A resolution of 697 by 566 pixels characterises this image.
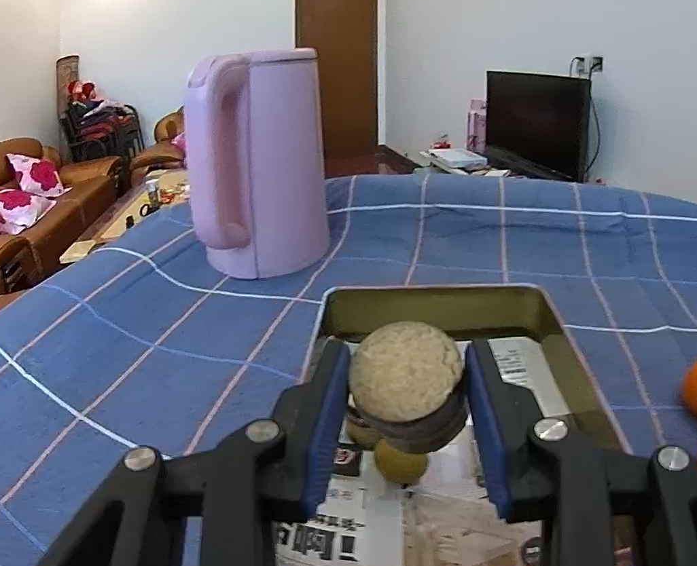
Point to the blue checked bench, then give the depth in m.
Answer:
(78, 326), 0.293 m

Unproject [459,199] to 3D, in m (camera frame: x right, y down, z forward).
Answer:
(0.122, -0.092, 0.440)

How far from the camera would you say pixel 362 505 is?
0.18 m

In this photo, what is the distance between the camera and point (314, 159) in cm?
39.1

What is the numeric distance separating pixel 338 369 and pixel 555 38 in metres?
2.06

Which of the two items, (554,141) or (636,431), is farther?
(554,141)

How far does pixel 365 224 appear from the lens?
470 millimetres

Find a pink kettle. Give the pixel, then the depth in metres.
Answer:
[255, 163], 0.349 metres

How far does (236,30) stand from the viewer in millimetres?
3428

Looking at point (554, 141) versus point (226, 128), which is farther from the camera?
point (554, 141)

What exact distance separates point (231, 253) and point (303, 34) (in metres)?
4.04

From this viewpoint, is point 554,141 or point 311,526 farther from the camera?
point 554,141

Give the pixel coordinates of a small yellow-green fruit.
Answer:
[397, 461]

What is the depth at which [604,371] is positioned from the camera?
240 millimetres

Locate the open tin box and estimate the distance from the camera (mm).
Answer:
[439, 305], 280 mm

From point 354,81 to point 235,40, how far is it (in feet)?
4.34

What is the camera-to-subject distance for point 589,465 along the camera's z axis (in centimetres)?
6.2

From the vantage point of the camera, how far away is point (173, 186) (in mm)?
1968

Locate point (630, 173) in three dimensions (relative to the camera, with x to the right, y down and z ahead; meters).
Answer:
(1.088, -0.415, 1.307)

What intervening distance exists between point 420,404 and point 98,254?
404 millimetres

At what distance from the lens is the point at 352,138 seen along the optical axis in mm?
4210
